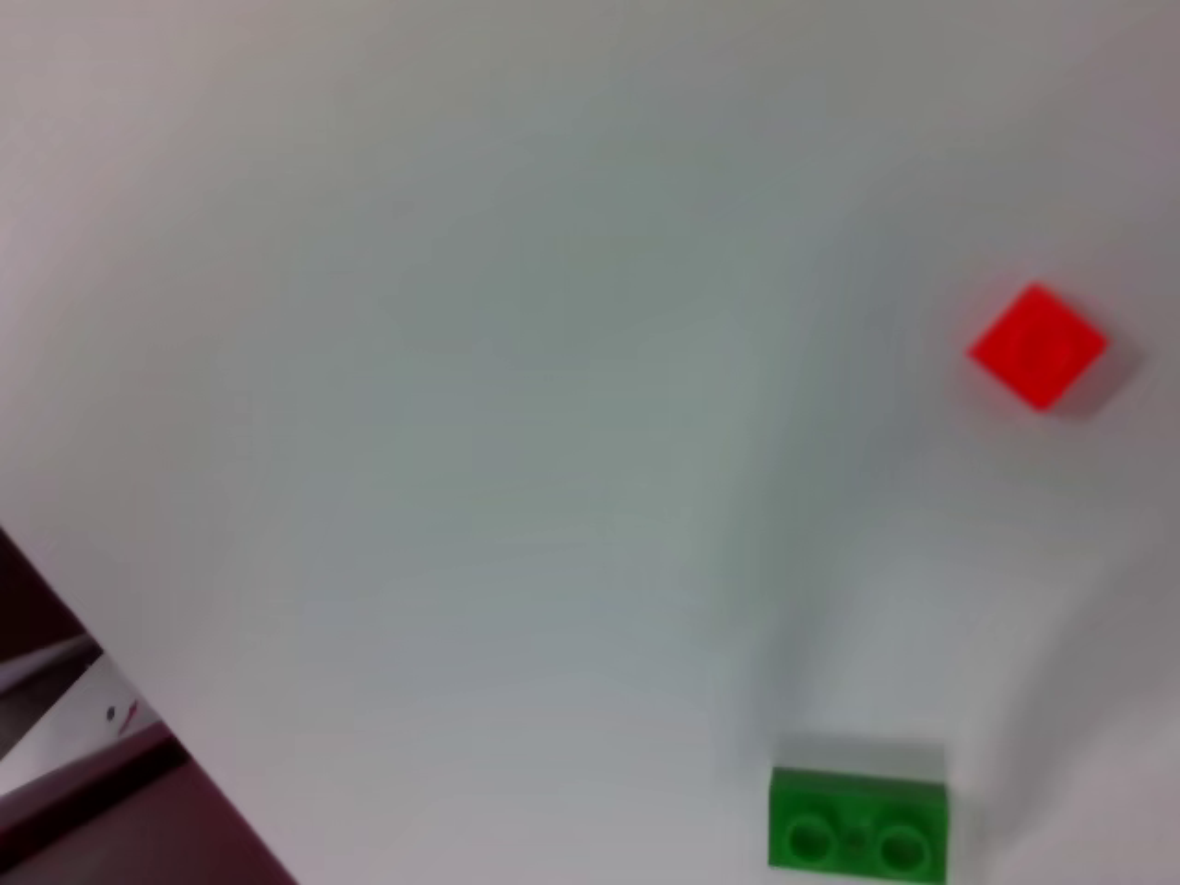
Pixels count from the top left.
- If a banner gradually covered the image from the top down, which of the small red block near (1038,349) or the green block near (850,825) would be hidden first?
- the small red block
- Which sideways nudge to the green block near (850,825) is the risky one with the small red block near (1038,349) nearby, right or left from the camera's view?
- right
- If the green block near (850,825) tows the small red block near (1038,349) behind it, which way is the pair heading in the image, right or left?
- left
